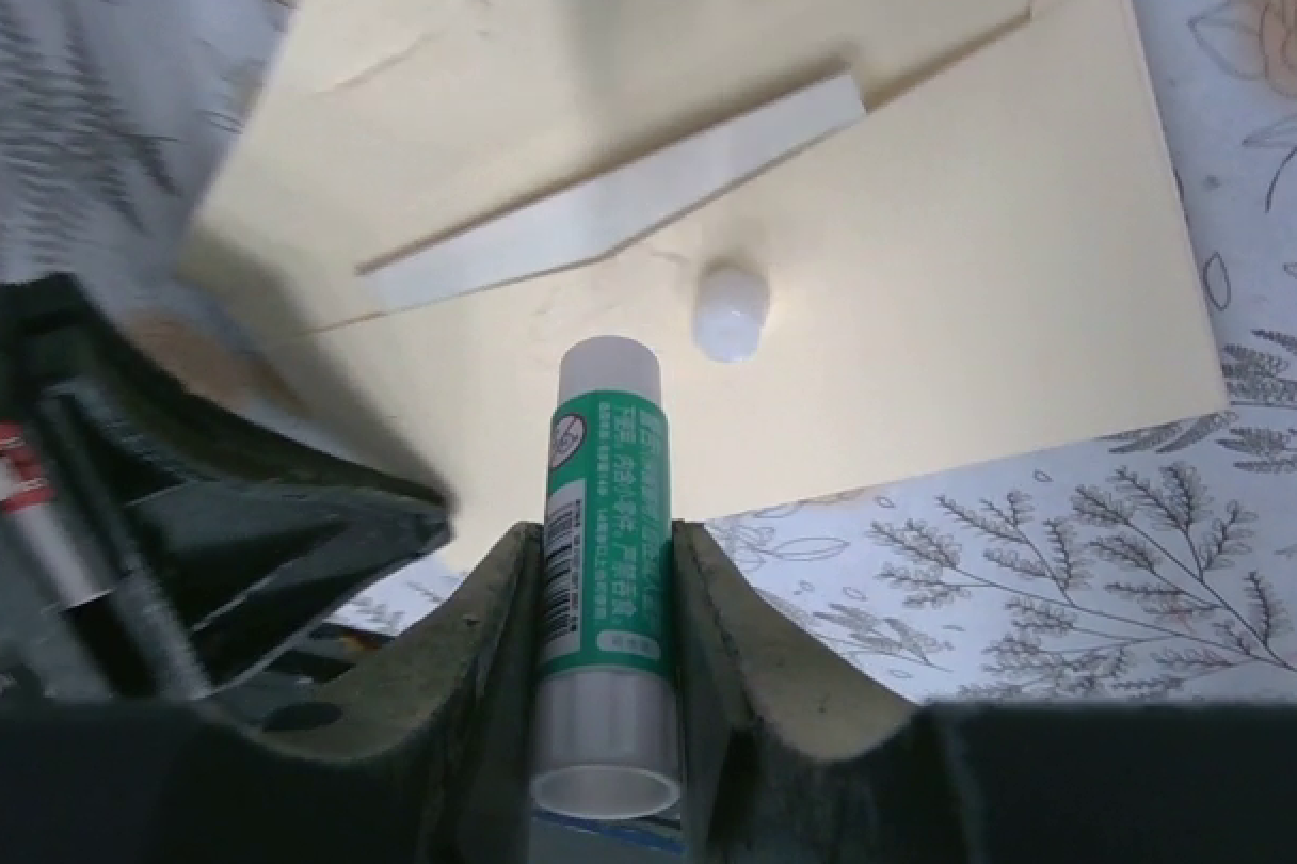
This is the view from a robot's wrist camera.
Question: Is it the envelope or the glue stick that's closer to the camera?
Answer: the glue stick

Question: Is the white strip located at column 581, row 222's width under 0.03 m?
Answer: yes

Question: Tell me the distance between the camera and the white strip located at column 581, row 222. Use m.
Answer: ~0.207 m

